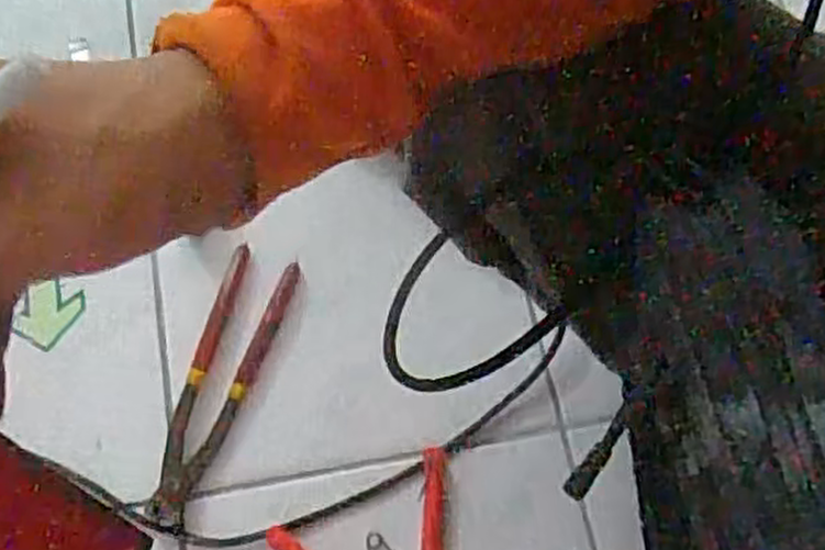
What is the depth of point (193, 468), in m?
0.652
